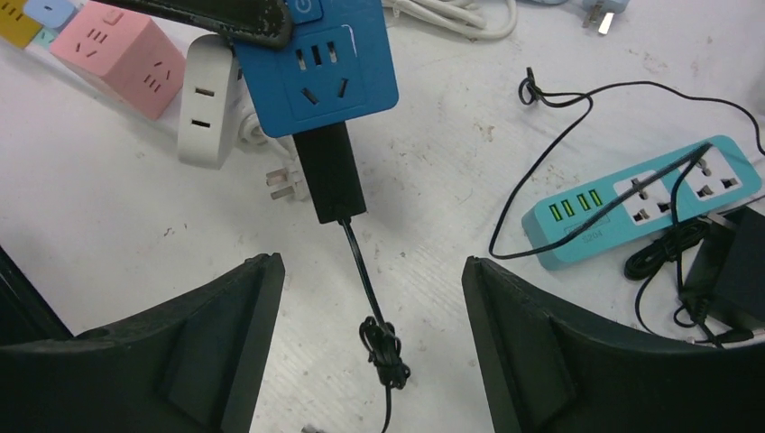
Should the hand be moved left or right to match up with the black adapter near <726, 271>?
Right

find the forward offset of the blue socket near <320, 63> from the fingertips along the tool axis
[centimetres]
6.4 centimetres

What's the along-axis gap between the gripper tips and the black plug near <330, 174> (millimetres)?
53 millimetres

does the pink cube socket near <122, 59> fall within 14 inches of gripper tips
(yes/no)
Yes

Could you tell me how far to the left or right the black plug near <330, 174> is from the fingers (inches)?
Left 0.8 inches

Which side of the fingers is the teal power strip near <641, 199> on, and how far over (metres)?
Right 0.190 metres

